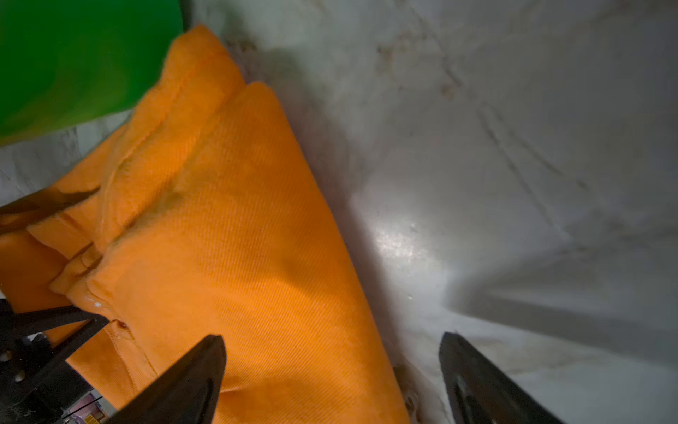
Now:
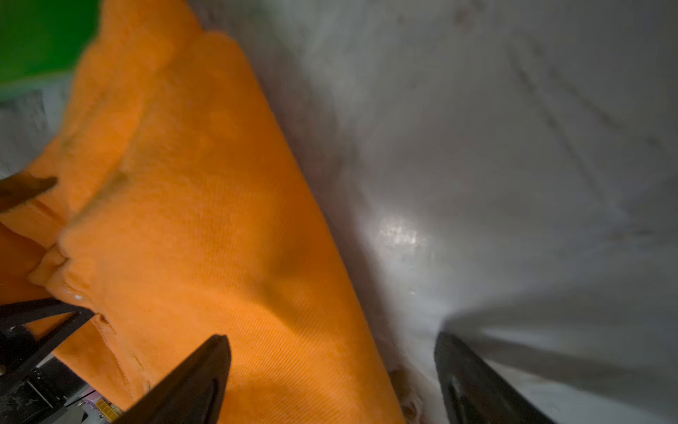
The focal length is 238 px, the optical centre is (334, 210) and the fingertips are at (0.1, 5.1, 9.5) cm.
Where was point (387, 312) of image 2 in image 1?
[388, 314]
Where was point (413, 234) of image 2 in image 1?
[410, 248]
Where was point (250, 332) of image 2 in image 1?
[268, 332]
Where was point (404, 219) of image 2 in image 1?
[403, 235]
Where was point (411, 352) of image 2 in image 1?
[409, 351]
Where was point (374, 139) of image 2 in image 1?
[379, 171]
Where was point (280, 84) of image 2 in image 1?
[303, 127]
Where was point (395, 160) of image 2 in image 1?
[396, 188]
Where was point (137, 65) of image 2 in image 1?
[192, 106]
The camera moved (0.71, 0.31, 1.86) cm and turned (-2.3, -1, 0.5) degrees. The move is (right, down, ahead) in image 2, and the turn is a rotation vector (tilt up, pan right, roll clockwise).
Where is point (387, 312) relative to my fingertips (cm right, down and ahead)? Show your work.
Match in image 1: (388, 314)
Lens distortion: small
With the camera's turn undone = (388, 314) rotated by (2.3, 1, -0.5) degrees = (392, 303)
Disparity in y = 303 - 312 = -9 px, too small to triangulate
Depth ~ 10.5 cm
Right of the camera ~ 2.3 cm
Down from the camera ~ 4.2 cm
From the fingertips = (right, down, depth) - fingertips = (2.3, 4.2, 10.5) - (0.1, 5.1, 9.5) = (2.2, -0.9, 1.0) cm
Between the fingers? maybe
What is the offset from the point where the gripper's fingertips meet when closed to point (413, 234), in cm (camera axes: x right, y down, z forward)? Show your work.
Match in image 1: (410, 248)
Lens distortion: small
With the camera's turn undone = (410, 248) rotated by (2.3, 1, -0.5) degrees = (414, 238)
Disparity in y = 238 - 234 = 4 px, too small to triangulate
Depth ~ 8.5 cm
Right of the camera = (x - centre x) * depth / focal length = (413 - 334) * 8.5 / 238 = 2.8 cm
Down from the camera = (y - centre y) * depth / focal length = (234 - 210) * 8.5 / 238 = 0.9 cm
From the fingertips = (right, down, depth) - fingertips = (2.8, 0.9, 8.5) - (0.1, 5.1, 9.5) = (2.7, -4.2, -1.0) cm
Between the fingers? no
